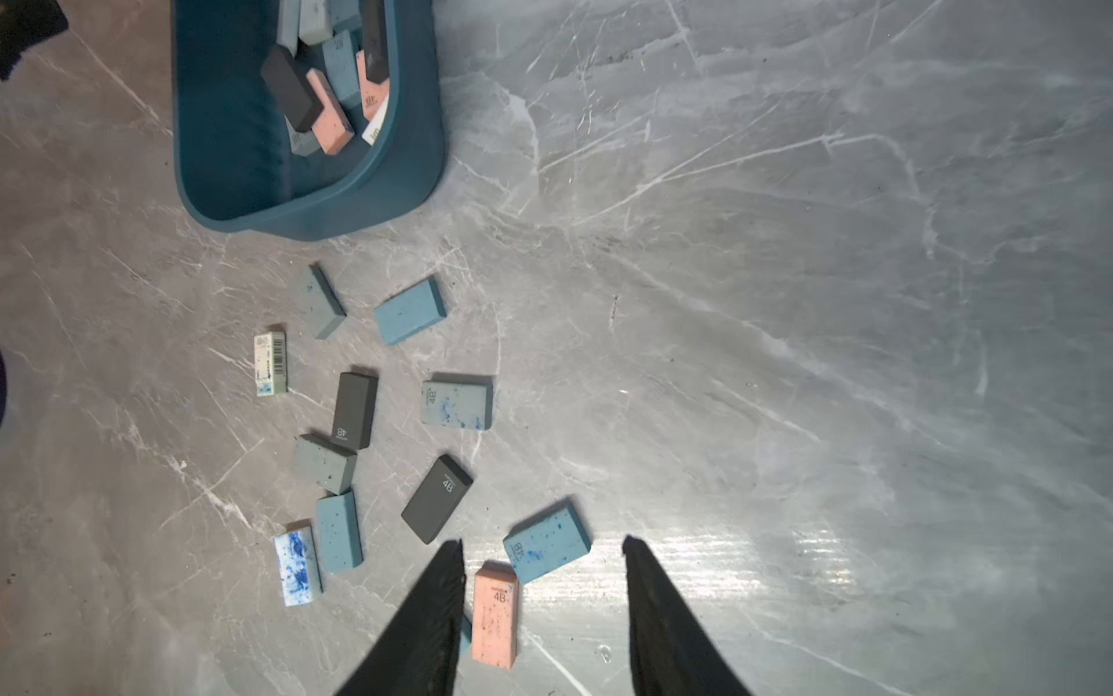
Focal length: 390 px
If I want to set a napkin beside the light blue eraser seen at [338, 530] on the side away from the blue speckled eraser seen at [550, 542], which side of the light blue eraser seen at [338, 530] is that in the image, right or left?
left
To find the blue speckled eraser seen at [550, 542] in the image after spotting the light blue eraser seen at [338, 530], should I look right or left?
right
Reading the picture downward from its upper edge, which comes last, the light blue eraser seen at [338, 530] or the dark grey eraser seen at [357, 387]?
the light blue eraser
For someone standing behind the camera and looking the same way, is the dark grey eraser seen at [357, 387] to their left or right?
left
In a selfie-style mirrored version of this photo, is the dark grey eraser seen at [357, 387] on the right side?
yes
